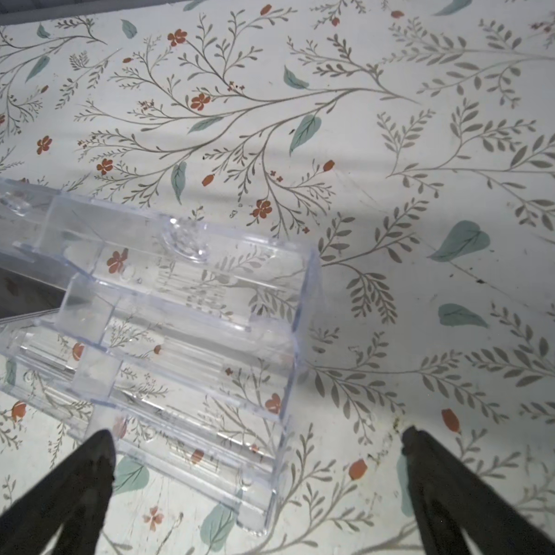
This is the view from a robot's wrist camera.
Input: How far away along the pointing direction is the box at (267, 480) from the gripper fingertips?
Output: Around 3.7cm
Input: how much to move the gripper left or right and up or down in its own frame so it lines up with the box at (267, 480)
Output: 0.1cm to the right; 7.4cm down
